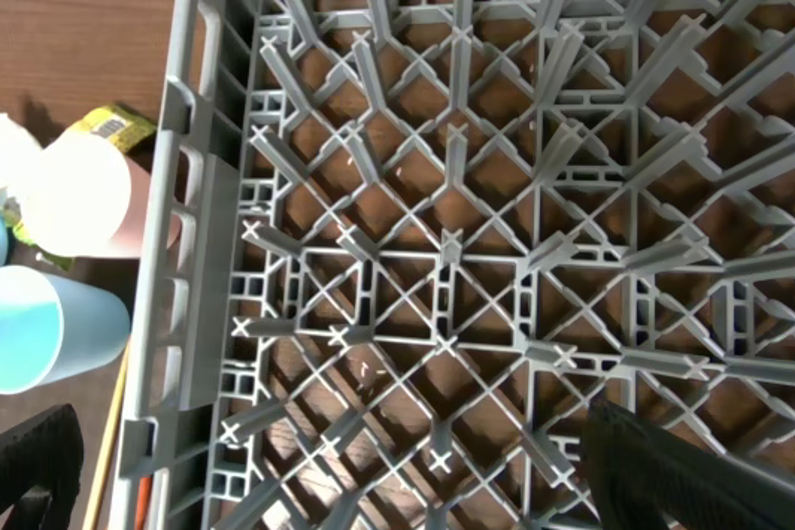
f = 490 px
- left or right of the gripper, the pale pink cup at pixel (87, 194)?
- Left
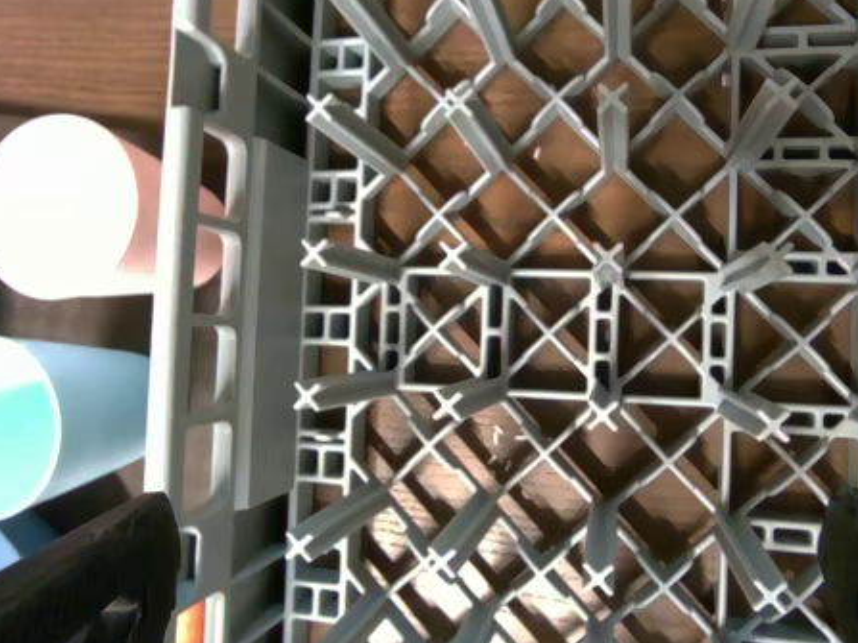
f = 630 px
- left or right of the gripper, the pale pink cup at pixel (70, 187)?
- Left
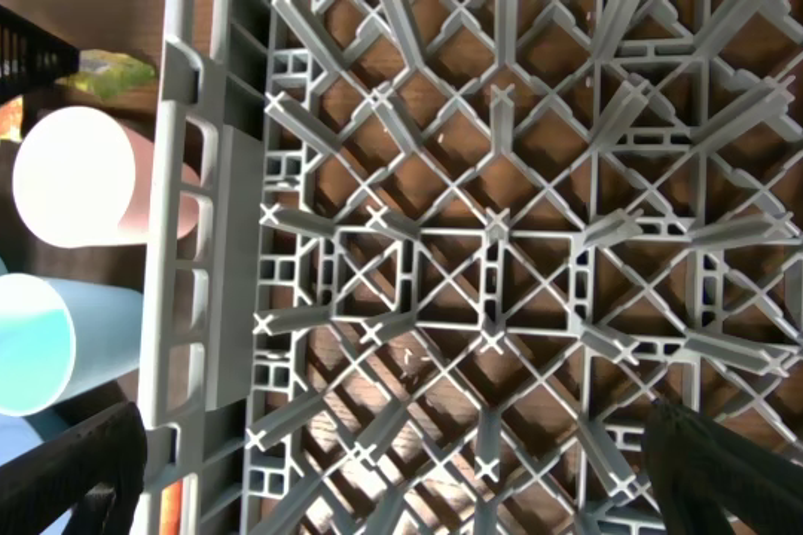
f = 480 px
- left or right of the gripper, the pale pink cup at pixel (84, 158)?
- Left
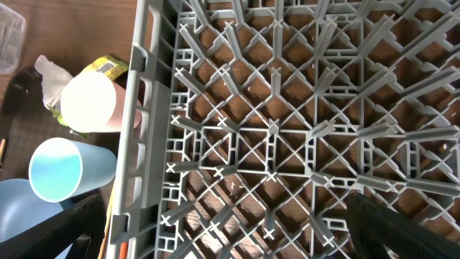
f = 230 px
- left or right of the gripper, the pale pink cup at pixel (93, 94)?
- Left
